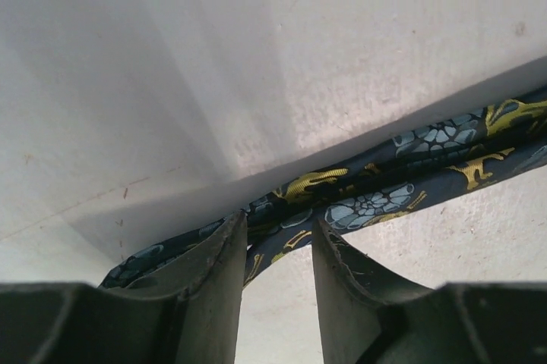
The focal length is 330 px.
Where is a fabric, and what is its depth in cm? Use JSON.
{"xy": [467, 152], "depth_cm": 15.5}
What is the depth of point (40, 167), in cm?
12.9
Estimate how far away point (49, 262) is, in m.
0.163
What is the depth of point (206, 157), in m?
0.141
